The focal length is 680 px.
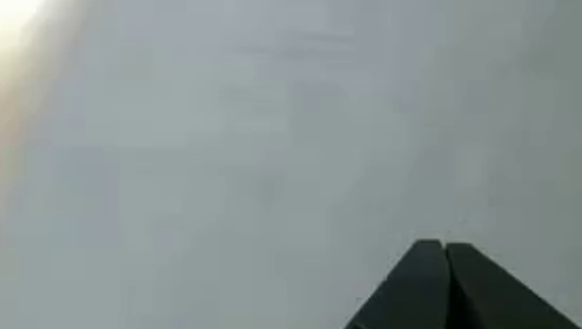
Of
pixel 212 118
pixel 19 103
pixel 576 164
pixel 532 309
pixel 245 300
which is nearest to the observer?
pixel 532 309

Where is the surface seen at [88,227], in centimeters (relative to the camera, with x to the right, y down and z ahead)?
(-7.8, 2.5, 28.1)

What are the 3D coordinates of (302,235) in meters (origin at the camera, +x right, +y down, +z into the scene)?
(0.005, 0.026, 0.252)

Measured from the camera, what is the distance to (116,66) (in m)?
0.30

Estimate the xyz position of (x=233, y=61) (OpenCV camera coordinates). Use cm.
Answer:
(-2.2, -4.2, 28.4)

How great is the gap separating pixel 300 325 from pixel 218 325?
31mm

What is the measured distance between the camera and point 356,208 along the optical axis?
9.81 inches

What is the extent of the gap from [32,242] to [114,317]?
4.9 centimetres

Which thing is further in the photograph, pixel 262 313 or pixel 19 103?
pixel 19 103

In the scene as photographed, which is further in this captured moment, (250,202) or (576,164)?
(250,202)

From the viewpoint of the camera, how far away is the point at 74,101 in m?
0.30

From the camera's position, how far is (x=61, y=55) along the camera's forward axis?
12.23 inches

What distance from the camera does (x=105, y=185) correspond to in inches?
11.19

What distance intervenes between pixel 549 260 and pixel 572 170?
33 millimetres

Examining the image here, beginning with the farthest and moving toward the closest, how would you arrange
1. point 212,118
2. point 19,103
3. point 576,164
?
point 19,103 > point 212,118 > point 576,164

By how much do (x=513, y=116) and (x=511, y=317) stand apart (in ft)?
0.58

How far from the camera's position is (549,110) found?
0.24 metres

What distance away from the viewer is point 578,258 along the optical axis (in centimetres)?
21.9

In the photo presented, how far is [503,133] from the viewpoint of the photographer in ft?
0.79

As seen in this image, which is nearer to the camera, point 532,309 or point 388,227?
point 532,309

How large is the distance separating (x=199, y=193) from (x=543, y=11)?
15.0 centimetres

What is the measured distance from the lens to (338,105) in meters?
0.26

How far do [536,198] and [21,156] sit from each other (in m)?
0.21
